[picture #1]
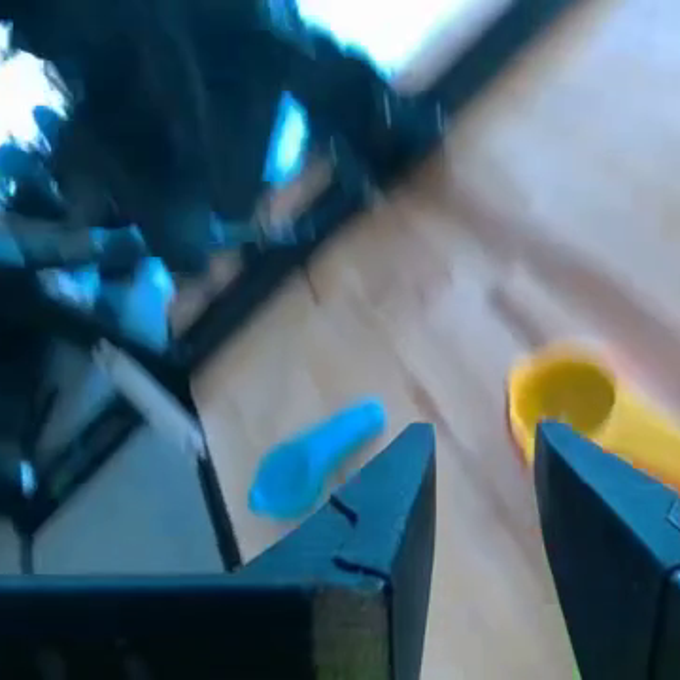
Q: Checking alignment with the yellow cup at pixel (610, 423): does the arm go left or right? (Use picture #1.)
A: Easy: right.
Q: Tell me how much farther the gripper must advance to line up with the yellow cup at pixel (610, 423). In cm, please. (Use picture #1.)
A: 22.5 centimetres from the fingertips.
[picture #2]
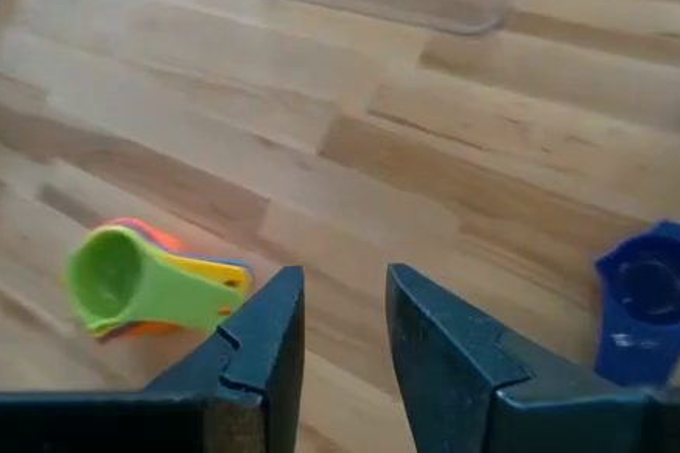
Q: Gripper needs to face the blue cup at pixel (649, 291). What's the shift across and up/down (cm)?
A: Needs 18.8 centimetres right and 9.4 centimetres down to point at the blue cup at pixel (649, 291).
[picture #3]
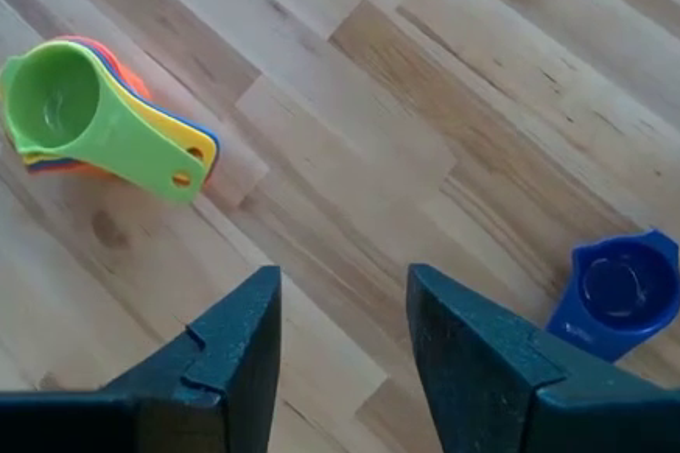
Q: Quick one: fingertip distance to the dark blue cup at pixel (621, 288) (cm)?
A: 24.4 centimetres from the fingertips.
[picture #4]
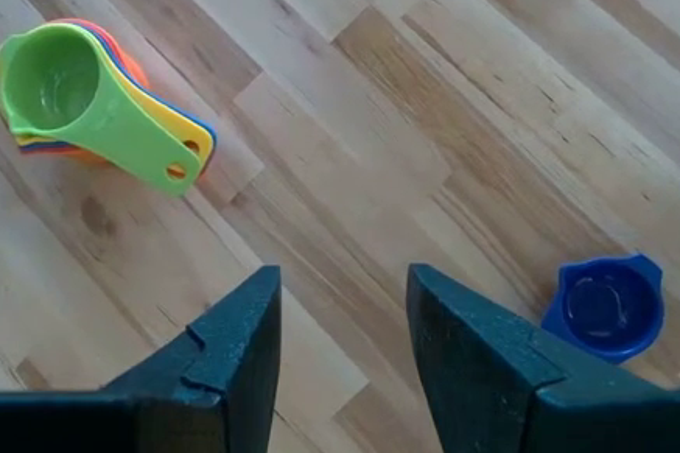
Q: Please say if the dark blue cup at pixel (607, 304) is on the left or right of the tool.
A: Pretty sure it's right.
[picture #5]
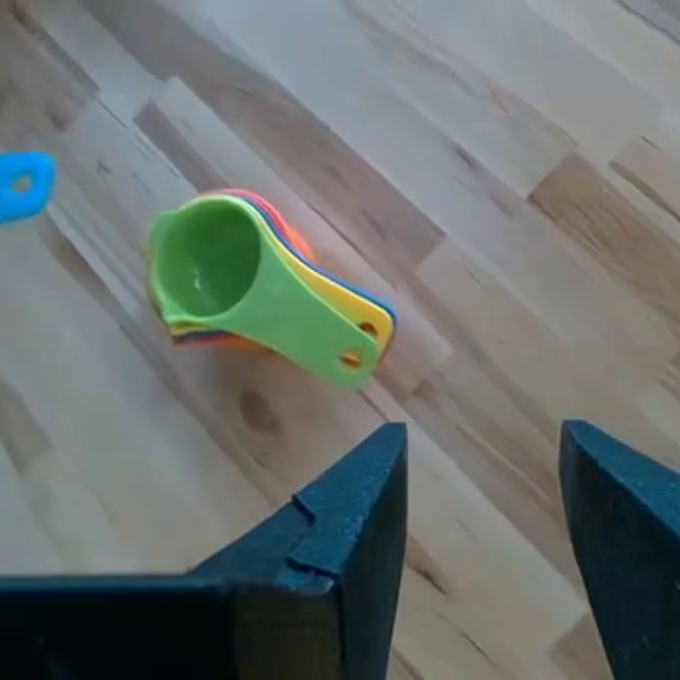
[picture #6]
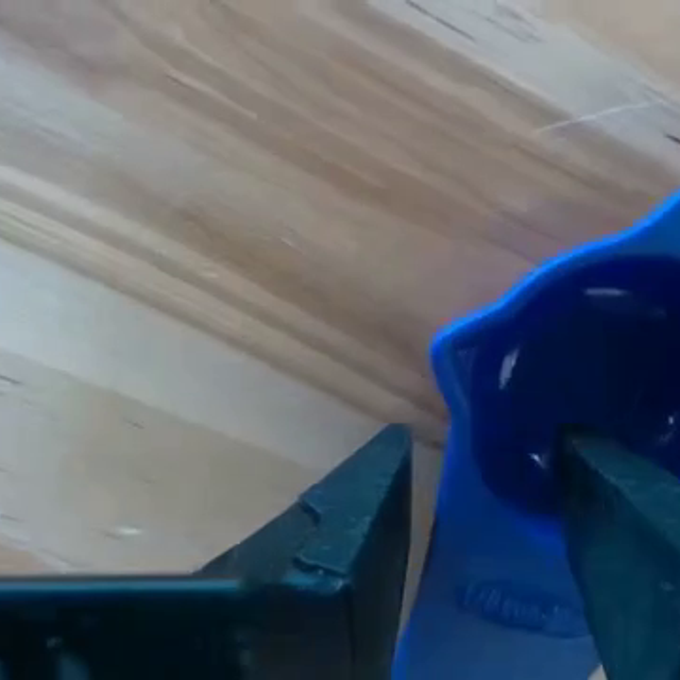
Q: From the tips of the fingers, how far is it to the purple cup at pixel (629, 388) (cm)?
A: I estimate 2.8 centimetres.
